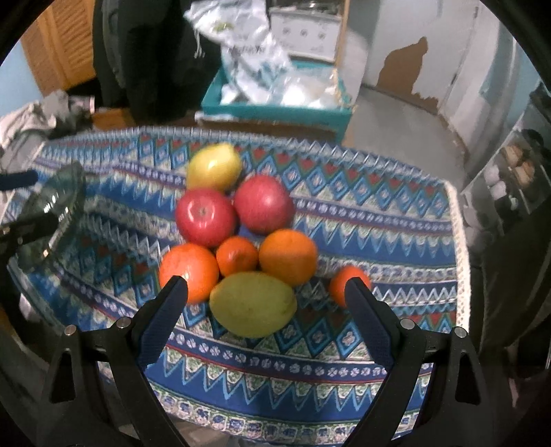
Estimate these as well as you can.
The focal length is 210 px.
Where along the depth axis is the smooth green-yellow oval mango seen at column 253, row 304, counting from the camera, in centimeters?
17cm

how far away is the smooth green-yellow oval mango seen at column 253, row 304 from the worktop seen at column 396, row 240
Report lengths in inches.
9in

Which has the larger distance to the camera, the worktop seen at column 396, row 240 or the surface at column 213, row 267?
the worktop seen at column 396, row 240

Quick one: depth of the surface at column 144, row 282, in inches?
9in

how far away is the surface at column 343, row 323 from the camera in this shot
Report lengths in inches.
9in

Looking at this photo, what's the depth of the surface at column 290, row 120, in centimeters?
44cm

